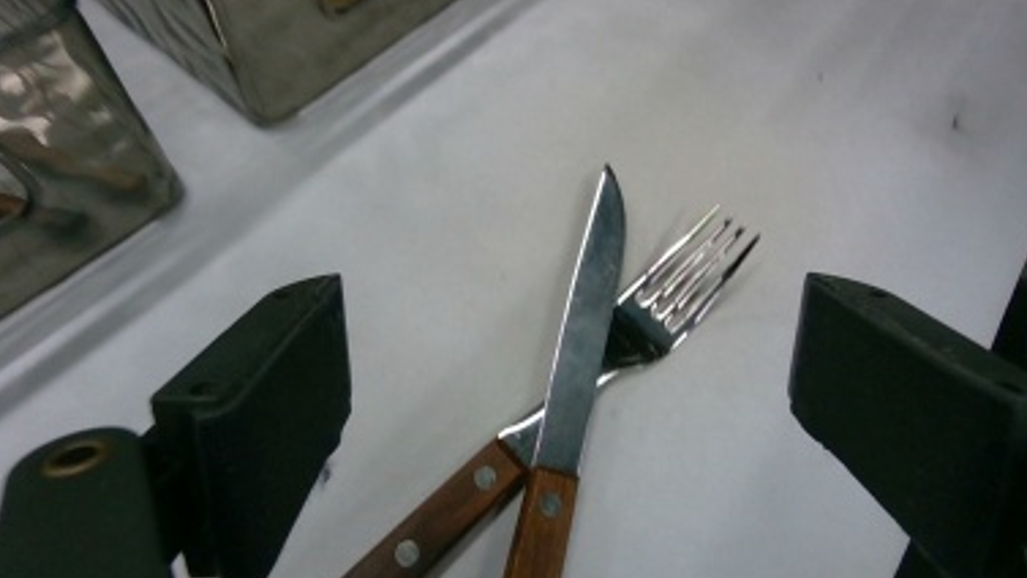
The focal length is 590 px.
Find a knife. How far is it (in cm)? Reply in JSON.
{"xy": [535, 563], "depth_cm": 15.1}
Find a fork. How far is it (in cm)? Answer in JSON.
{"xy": [668, 298], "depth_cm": 20.1}
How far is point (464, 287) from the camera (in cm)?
19.6
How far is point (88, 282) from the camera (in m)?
0.18
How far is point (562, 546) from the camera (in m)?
0.15
